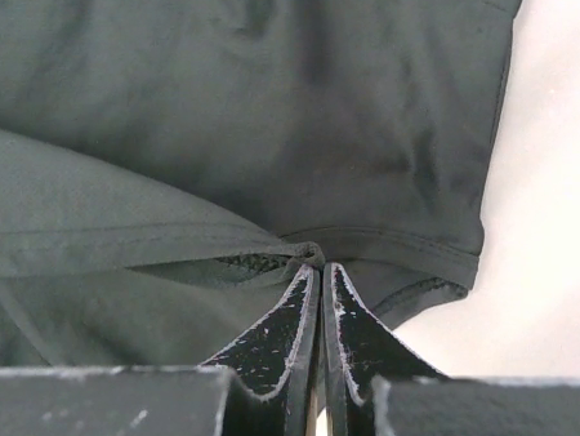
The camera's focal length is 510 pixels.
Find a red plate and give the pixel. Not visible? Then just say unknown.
unknown
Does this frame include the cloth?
yes
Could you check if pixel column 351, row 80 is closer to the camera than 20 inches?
yes
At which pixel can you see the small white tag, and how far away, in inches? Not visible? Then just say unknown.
unknown
